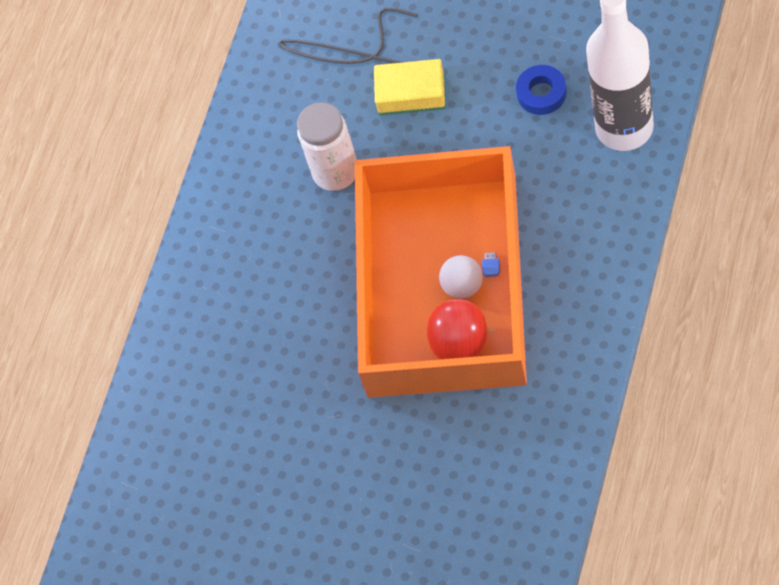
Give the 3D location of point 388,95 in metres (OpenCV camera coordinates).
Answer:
(-0.002, -0.260, 2.920)

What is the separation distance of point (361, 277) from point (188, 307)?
0.25 m

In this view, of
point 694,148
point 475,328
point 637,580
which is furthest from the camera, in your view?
point 694,148

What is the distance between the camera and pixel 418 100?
2918 mm

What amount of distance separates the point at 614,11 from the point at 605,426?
504 millimetres

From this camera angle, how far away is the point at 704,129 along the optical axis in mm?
3955

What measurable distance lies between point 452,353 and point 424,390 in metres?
0.07

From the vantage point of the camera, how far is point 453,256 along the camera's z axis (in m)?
2.84

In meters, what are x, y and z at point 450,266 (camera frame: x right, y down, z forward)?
(0.077, -0.032, 2.771)

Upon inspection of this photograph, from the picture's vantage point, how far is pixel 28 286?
13.149 ft

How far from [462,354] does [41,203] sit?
1.57 m

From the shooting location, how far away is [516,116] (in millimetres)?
2919

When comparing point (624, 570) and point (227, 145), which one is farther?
point (624, 570)

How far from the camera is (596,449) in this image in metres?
2.69

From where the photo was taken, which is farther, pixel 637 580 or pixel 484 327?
pixel 637 580

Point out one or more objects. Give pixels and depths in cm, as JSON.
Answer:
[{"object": "sponge", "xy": [409, 87], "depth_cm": 292.1}, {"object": "jar", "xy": [327, 146], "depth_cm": 280.6}]

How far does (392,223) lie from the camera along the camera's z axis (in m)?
2.87

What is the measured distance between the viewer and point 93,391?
153.28 inches
